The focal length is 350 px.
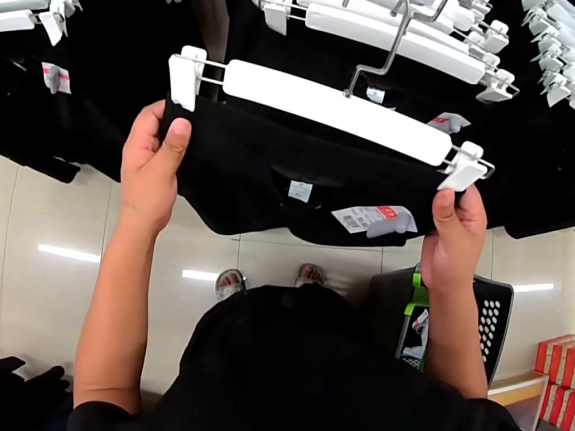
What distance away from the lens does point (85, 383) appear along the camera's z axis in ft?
0.953

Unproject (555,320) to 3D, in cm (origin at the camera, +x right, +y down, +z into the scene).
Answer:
(168.7, 68.7, 159.4)

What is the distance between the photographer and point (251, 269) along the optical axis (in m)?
1.372

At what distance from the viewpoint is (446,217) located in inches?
11.98

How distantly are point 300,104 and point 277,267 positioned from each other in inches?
44.76

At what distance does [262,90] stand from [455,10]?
0.270m

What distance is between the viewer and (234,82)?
0.266 m

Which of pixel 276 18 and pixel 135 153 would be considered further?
pixel 276 18

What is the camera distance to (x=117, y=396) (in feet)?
0.956

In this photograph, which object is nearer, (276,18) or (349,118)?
(349,118)

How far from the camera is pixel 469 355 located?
0.341m

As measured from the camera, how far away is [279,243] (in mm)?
1376

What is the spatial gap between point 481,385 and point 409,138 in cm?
32.8

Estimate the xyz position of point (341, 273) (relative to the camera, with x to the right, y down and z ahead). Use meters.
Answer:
(0.216, 0.234, 1.355)

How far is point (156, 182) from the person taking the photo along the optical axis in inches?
11.53

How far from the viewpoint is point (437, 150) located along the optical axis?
0.274 meters

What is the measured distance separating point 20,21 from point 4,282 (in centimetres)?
157.2

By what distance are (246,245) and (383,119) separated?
115.7 cm

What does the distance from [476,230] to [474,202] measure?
2.8 cm

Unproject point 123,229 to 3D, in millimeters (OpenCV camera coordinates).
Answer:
(-155, 15, 300)
